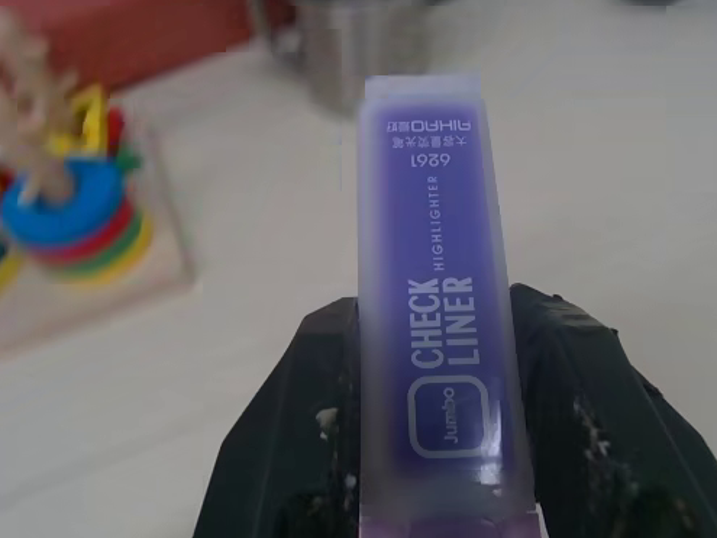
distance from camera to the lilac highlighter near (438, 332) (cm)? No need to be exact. 9 cm or so.
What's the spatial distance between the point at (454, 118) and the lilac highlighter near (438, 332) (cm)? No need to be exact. About 4 cm.
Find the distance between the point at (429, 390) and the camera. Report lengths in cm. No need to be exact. The camera is 8 cm from the point at (429, 390).
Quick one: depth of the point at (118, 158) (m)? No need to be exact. It's roughly 0.31 m from the lens.
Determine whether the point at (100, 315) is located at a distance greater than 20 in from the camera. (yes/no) no
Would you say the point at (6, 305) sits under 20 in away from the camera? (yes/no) yes
